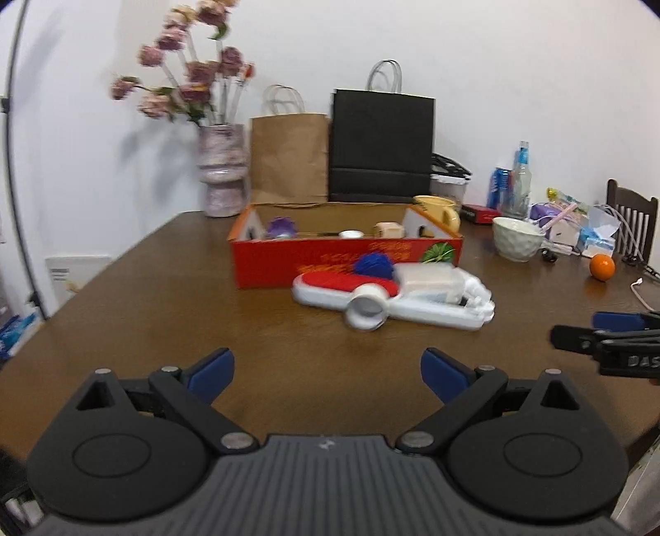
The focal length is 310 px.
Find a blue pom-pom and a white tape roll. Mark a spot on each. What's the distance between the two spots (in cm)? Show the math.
Blue pom-pom: pixel (373, 264), depth: about 39.1 cm
White tape roll: pixel (367, 311), depth: about 33.0 cm
Gap across the image: about 5.6 cm
Depth gap = 39.1 - 33.0 = 6.1 cm
Total distance = sqrt(gap across the image^2 + depth gap^2) = sqrt(5.6^2 + 6.1^2) = 8.3 cm
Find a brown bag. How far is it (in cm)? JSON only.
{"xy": [289, 157], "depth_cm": 74.0}
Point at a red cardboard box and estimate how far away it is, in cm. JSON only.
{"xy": [289, 258], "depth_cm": 39.9}
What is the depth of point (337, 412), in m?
0.23
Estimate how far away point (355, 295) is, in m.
0.33
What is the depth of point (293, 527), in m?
0.04
